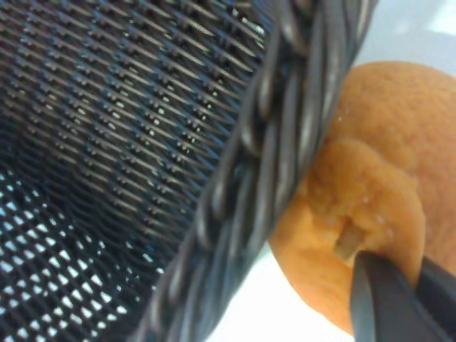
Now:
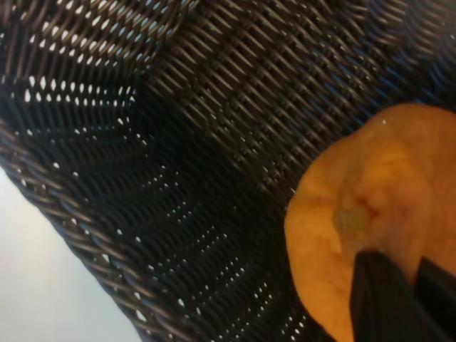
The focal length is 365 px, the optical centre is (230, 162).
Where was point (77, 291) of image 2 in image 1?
out of view
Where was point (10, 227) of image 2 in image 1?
out of view
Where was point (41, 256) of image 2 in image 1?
out of view
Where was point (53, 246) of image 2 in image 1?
out of view
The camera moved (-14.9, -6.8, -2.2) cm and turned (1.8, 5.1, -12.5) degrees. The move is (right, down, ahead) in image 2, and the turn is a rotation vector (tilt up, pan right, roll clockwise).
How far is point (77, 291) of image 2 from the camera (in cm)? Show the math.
Same point in image 1: out of view, so can't triangulate
Depth ~ 26.8 cm
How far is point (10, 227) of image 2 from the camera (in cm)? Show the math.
Same point in image 1: out of view, so can't triangulate
Depth ~ 28.9 cm
